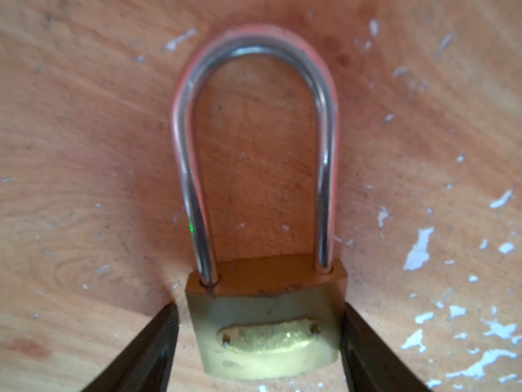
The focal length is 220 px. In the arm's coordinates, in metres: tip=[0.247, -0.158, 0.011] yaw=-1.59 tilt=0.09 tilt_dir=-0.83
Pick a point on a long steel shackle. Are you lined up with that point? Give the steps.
Long steel shackle: pixel (189, 170)
Where the gripper would land: (253, 315)
Error right in the picture ~ -0.019 m
Error up in the picture ~ 0.063 m
Picture right, in the arm's axes = (cos(yaw), sin(yaw)) = (cos(-1.59), sin(-1.59)) = (-0.019, -1.000)
Picture up, in the arm's axes = (-sin(yaw), cos(yaw)) = (1.000, -0.019)
Move = error right * picture right + error up * picture up = -0.019 * (-0.019, -1.000) + 0.063 * (1.000, -0.019) = (0.063, 0.018) m
Goal = tip + move = (0.247, -0.158) + (0.063, 0.018) = (0.310, -0.140) m
Distance to move = sqrt(0.063**2 + 0.018**2) = 0.066 m
Lined up (within 0.02 m)? 0.066 >= 0.02, so no
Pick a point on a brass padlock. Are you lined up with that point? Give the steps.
Brass padlock: pixel (267, 353)
Where the gripper would land: (253, 315)
Error right in the picture ~ 0.005 m
Error up in the picture ~ 0.001 m
Picture right, in the arm's axes = (cos(yaw), sin(yaw)) = (cos(-1.59), sin(-1.59)) = (-0.019, -1.000)
Picture up, in the arm's axes = (-sin(yaw), cos(yaw)) = (1.000, -0.019)
Move = error right * picture right + error up * picture up = 0.005 * (-0.019, -1.000) + 0.001 * (1.000, -0.019) = (0.001, -0.005) m
Goal = tip + move = (0.247, -0.158) + (0.001, -0.005) = (0.248, -0.163) m
Distance to move = sqrt(0.001**2 + (-0.005)**2) = 0.005 m
Lined up (within 0.02 m)? 0.005 < 0.02, so yes
